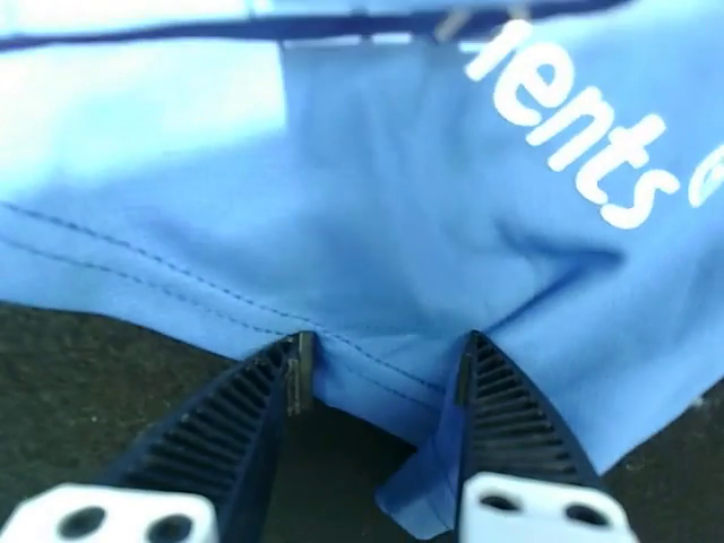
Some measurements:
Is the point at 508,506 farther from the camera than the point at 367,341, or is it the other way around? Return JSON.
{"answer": "point at 367,341"}
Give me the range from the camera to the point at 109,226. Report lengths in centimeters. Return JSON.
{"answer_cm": 10.8}
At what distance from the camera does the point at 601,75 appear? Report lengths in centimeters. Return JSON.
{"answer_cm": 10.9}
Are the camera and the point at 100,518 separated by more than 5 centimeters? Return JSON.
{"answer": true}
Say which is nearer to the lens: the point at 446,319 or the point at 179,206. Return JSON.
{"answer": "point at 179,206"}
